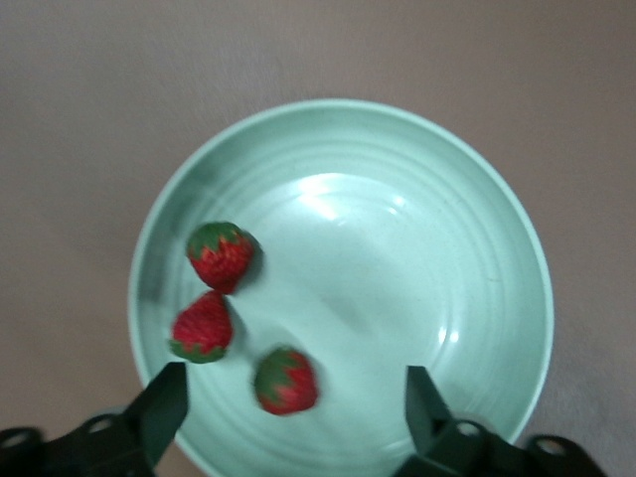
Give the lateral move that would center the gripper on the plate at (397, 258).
4.9 cm to the right
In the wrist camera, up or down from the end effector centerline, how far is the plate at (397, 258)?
5.1 cm up
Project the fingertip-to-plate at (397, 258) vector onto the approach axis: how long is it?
3.7 cm
